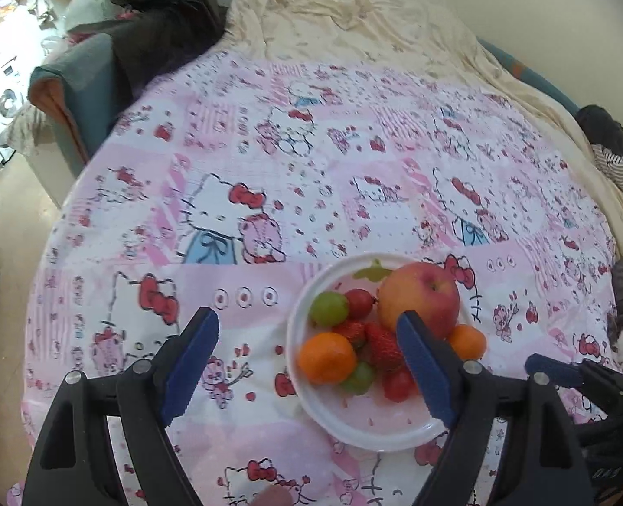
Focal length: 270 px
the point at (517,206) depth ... 36cm.
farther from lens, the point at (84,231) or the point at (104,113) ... The point at (104,113).
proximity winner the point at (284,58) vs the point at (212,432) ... The point at (212,432).
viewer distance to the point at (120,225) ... 23cm.
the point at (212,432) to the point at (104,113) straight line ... 46cm.
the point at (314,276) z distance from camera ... 25cm.
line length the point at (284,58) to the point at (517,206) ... 72cm.
